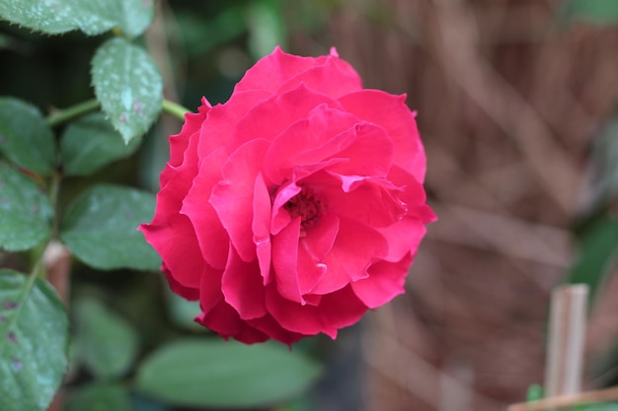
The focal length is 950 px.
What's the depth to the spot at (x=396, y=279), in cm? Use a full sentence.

Relative to the camera, the spot at (x=396, y=279) sits at a depth of 28 centimetres.

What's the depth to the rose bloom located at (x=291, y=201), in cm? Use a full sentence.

Relative to the camera, the rose bloom located at (x=291, y=201) sits at a depth of 29 centimetres.

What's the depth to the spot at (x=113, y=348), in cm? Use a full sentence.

Relative to the camera, the spot at (x=113, y=348) sits at a depth of 39 centimetres.

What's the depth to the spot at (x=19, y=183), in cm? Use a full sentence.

Relative to the camera, the spot at (x=19, y=183) sits at a depth of 30 centimetres.

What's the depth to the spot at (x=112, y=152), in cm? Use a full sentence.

Relative to the camera, the spot at (x=112, y=152) sits at a depth of 32 centimetres.

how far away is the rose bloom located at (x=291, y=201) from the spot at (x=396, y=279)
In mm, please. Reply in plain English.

Straight-line distance, the spot at (x=396, y=279) to the rose bloom located at (x=291, y=201): 39 millimetres.

